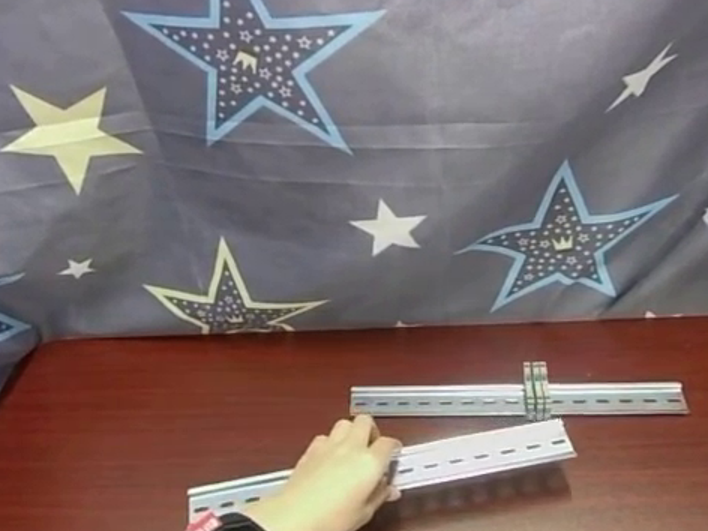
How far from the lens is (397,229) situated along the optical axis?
60.5 centimetres

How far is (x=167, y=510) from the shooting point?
0.652m

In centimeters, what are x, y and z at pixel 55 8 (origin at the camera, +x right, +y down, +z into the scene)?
(-22.0, -21.1, 53.1)

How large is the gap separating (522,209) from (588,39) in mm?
190

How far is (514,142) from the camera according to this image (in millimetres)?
529

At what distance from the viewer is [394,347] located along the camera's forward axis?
76.9 centimetres

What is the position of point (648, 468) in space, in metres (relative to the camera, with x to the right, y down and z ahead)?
(0.241, 0.184, 0.610)

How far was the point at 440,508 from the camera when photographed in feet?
1.990

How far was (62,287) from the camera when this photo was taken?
778 millimetres

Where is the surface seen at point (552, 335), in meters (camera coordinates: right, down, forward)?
(0.203, 0.079, 0.753)

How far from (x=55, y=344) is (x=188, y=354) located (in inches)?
6.33

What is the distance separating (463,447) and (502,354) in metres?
0.183

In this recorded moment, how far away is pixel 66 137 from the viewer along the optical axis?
2.014 ft

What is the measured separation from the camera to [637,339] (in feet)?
2.393

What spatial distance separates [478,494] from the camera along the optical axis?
61.3 cm

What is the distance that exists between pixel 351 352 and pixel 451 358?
10.3 cm
